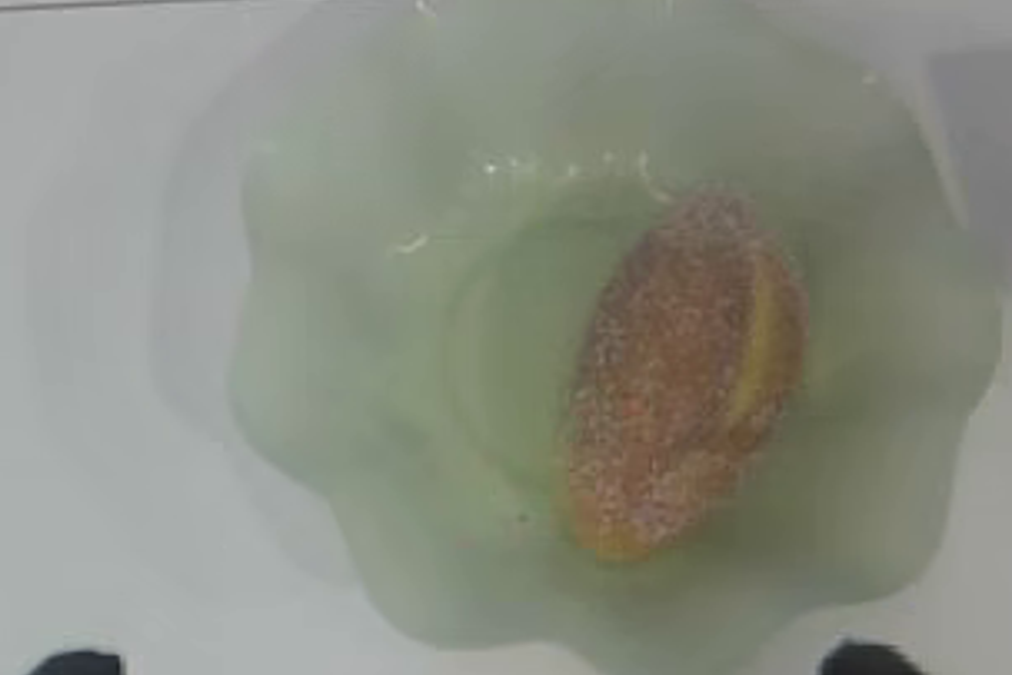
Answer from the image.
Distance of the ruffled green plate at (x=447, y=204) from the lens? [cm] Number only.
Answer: 51.9
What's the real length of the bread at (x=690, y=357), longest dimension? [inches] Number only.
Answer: 4.1
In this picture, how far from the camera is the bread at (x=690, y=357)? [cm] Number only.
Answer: 45.0
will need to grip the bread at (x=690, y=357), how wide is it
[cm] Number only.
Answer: 5.7
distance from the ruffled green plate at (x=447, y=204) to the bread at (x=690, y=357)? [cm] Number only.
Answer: 10.7
